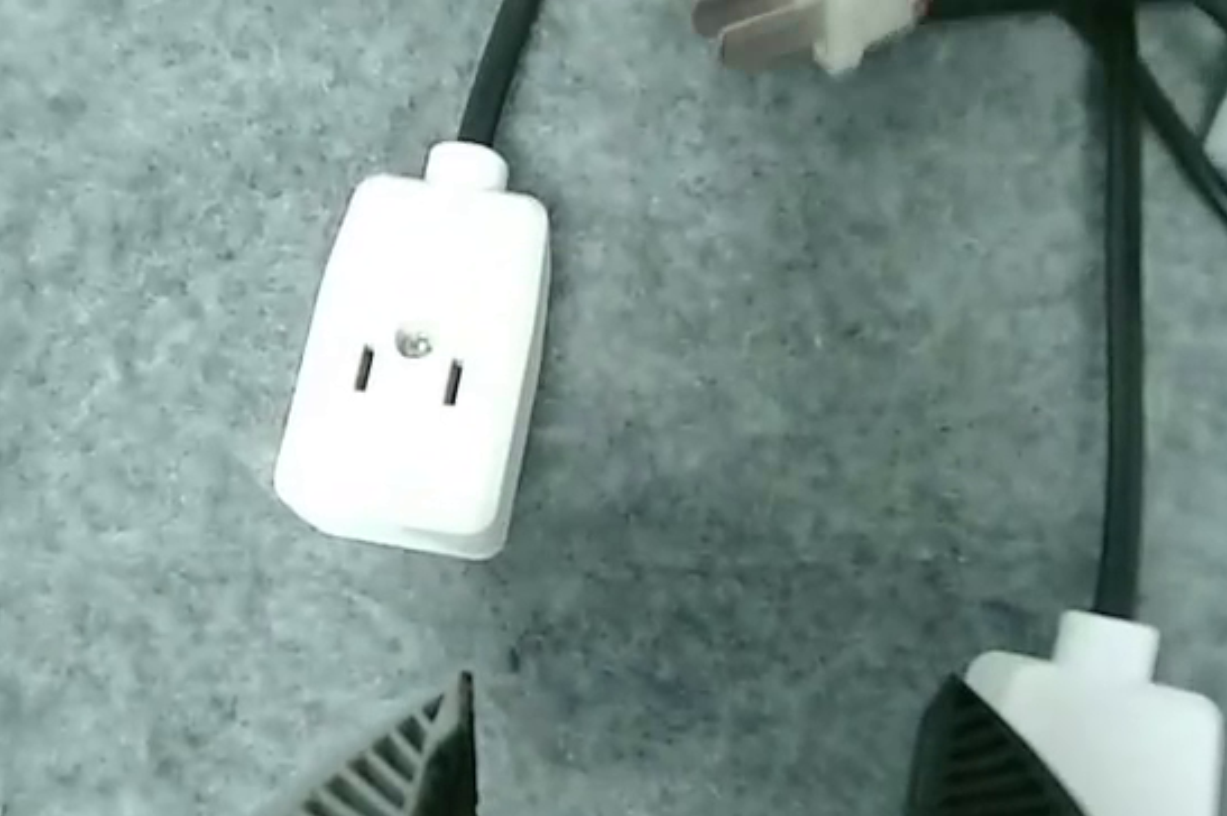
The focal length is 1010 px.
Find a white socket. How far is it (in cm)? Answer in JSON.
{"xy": [416, 368], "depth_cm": 13.3}
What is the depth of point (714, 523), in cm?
15.2
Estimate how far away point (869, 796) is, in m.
0.149
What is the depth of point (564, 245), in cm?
15.5
